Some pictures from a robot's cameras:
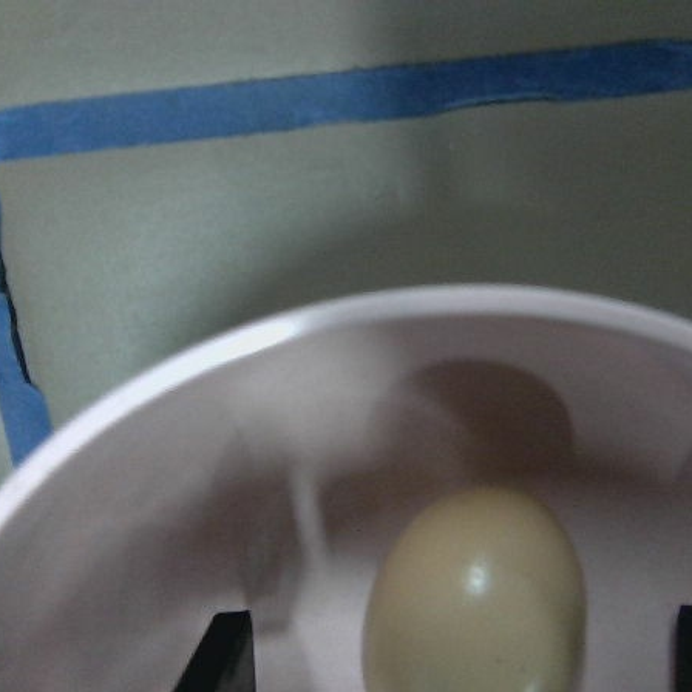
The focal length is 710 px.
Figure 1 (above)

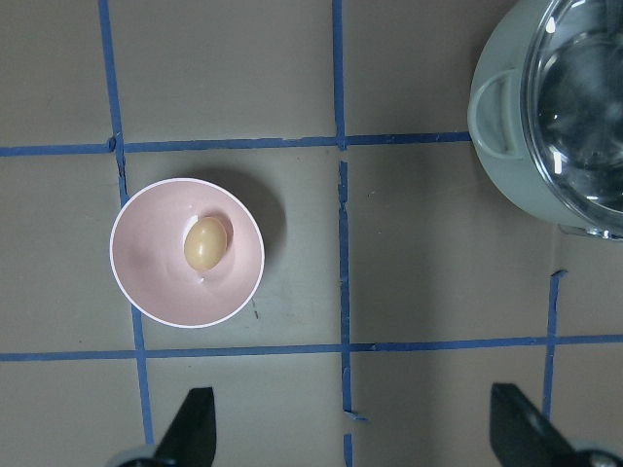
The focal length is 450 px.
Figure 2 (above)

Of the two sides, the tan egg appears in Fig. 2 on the left.
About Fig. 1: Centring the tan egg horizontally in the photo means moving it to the left.
